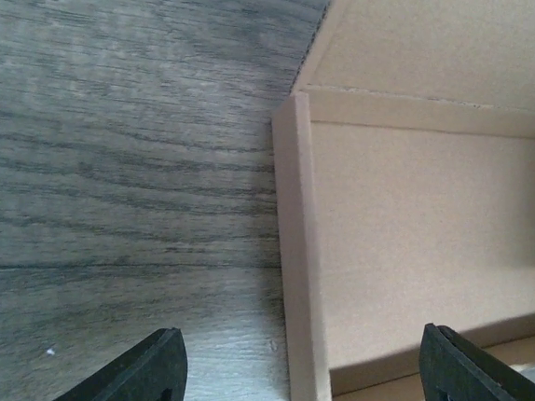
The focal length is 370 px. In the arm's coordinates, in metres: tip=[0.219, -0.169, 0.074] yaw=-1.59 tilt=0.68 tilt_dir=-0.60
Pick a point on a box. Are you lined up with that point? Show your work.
Box: at (434, 133)
Where the gripper would land if lowered vertically: (240, 315)
Offset right in the image ~ 0.110 m
Offset up in the image ~ 0.093 m
Image right, in the arm's axes = (cos(yaw), sin(yaw)) = (cos(-1.59), sin(-1.59)) = (-0.019, -1.000)
Image up, in the arm's axes = (-sin(yaw), cos(yaw)) = (1.000, -0.019)
Move = offset right * image right + offset up * image up = 0.110 * (-0.019, -1.000) + 0.093 * (1.000, -0.019) = (0.091, -0.112) m
Target = tip + move = (0.219, -0.169) + (0.091, -0.112) = (0.310, -0.281) m
Length of the move = sqrt(0.091**2 + (-0.112)**2) = 0.144 m
Lined up (within 0.02 m)? 0.144 >= 0.02, so no
